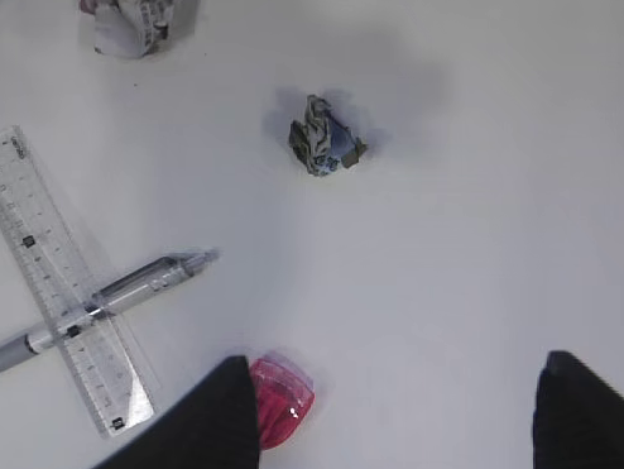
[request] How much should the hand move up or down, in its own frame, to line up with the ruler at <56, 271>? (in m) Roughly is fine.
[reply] down: 0.07 m
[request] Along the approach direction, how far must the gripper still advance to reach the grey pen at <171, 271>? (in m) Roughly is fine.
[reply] 0.18 m
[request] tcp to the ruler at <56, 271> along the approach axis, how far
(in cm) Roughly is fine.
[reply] 18 cm
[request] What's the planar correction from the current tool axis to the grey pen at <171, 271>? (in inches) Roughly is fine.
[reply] left: 4 in, down: 3 in
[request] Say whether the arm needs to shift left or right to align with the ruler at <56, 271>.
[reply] left
